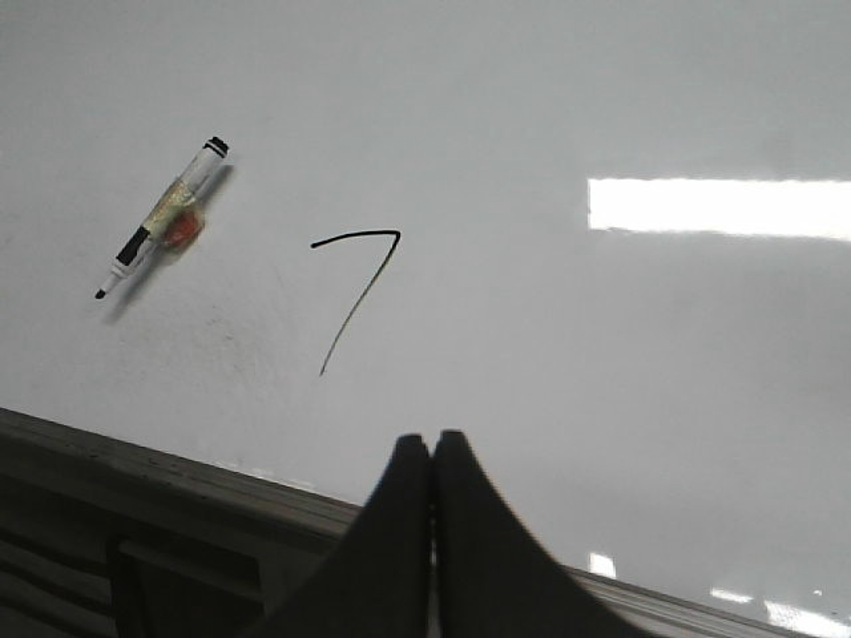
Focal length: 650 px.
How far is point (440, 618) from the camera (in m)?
0.09
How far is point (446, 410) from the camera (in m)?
0.36
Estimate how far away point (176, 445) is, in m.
0.41
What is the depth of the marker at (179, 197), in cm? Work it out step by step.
Real size ~ 14.0 cm
Endpoints: (96, 298), (224, 143)
Size in the image = sqrt((224 - 96)**2 + (298 - 143)**2) = 201 px
Distance from the camera = focal length * real size / size in the image = 650 * 14.0 / 201 = 45.3 cm
